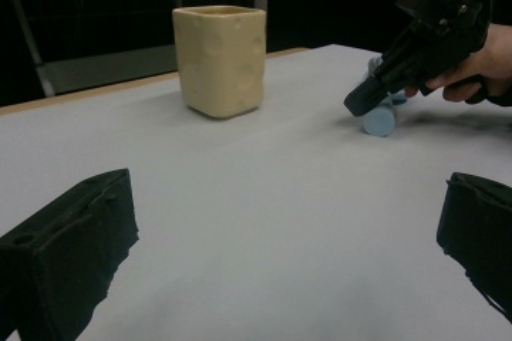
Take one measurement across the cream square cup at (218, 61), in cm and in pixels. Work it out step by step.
True size ≈ 9.9 cm
Opposite edges: (177, 61), (263, 61)
Size in the image = 263 - 177 = 86 px
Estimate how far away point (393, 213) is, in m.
0.226
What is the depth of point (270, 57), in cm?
61.5
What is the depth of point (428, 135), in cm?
33.3
